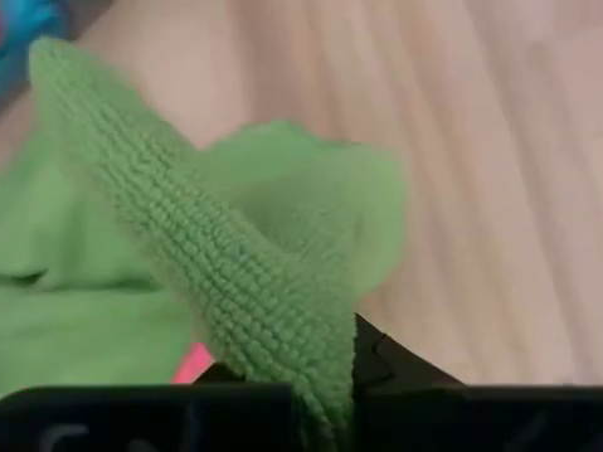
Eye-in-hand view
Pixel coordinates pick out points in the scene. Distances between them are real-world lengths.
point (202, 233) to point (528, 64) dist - 0.242 m
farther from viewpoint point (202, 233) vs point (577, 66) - point (577, 66)
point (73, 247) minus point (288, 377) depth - 0.168 m
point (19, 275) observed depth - 0.242 m
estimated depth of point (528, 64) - 0.246 m
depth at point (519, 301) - 0.237 m
